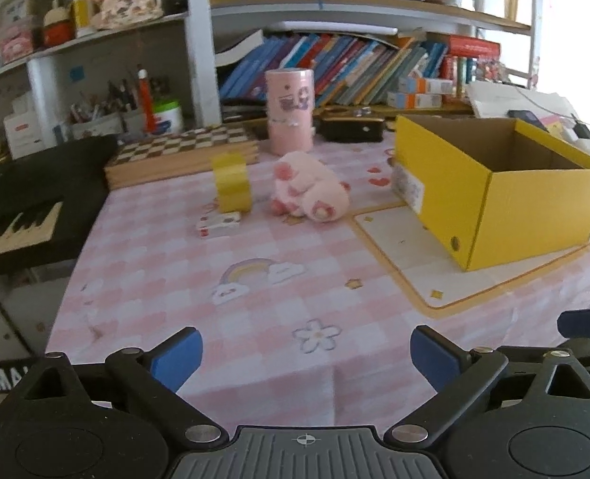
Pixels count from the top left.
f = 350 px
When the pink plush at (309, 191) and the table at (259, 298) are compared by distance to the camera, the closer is the table.
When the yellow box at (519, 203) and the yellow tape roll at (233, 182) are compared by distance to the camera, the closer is the yellow box.
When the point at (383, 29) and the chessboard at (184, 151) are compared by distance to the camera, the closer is the chessboard at (184, 151).
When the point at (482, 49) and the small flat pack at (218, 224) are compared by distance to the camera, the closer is the small flat pack at (218, 224).
